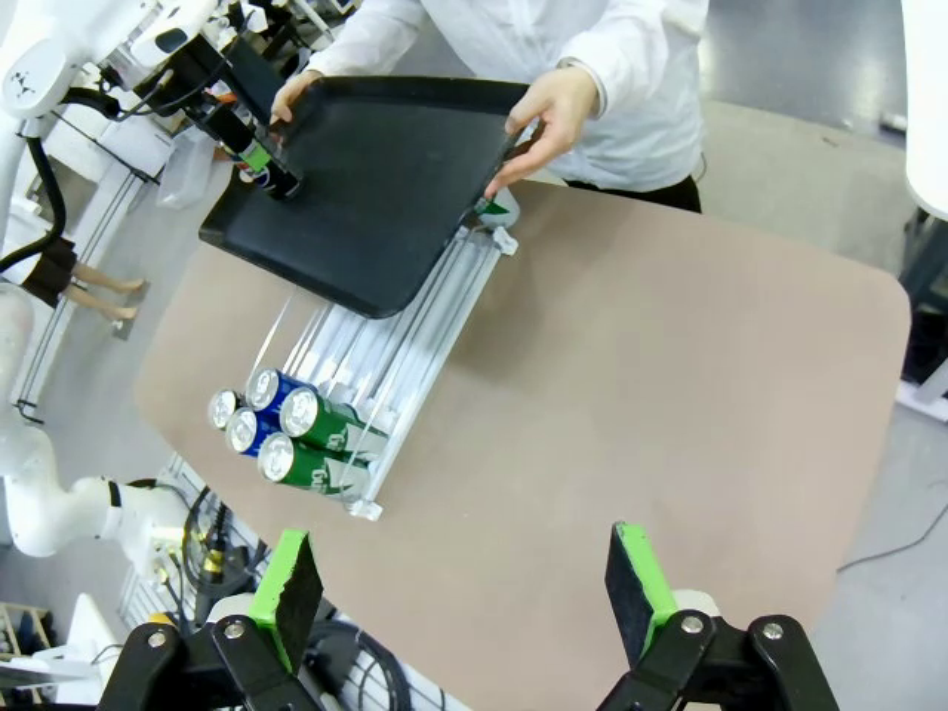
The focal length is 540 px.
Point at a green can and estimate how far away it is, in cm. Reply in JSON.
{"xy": [288, 462], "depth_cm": 51.6}
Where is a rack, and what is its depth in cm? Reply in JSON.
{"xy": [376, 366], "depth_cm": 68.2}
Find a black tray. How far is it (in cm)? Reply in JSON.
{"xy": [400, 154], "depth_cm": 56.0}
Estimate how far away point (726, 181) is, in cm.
150.6
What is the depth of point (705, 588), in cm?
44.0
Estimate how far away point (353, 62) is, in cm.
67.3
